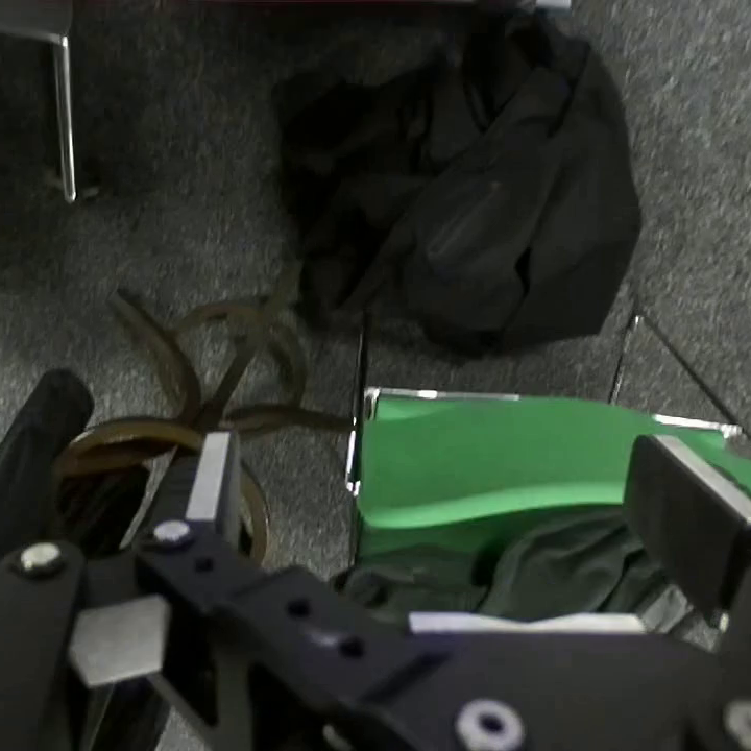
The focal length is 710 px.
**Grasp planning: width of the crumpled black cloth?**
53.7 centimeters

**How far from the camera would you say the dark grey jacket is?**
100.4 centimeters

